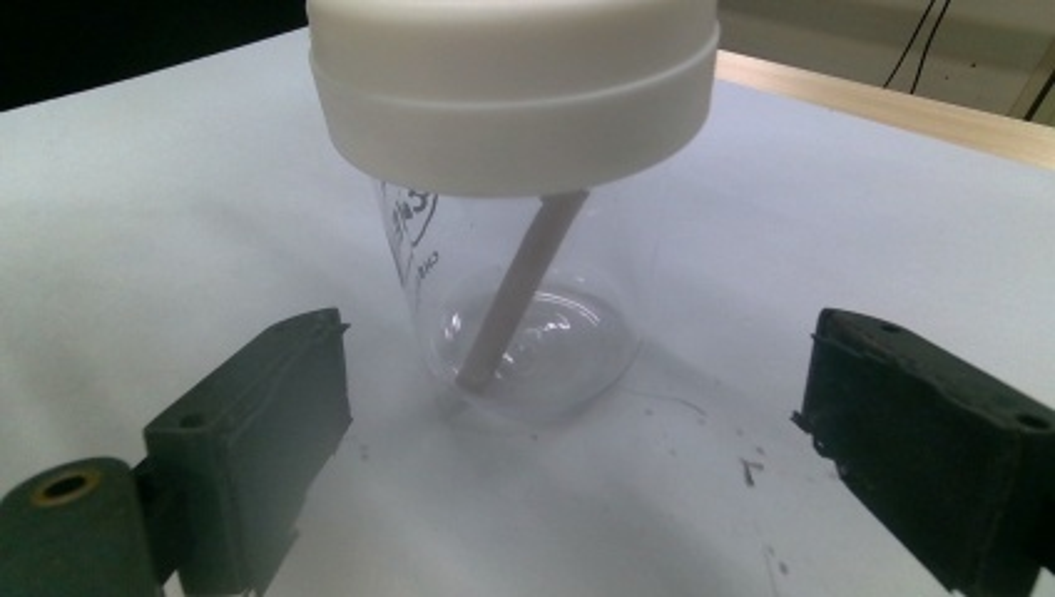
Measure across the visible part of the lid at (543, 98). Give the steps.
Actual span ≈ 7.0 cm
Edge pixels: (322, 98), (707, 98)
Span in the image = 707 - 322 = 385 px
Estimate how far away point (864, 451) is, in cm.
7.9
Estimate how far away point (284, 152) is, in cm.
29.2
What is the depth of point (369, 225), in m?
0.239
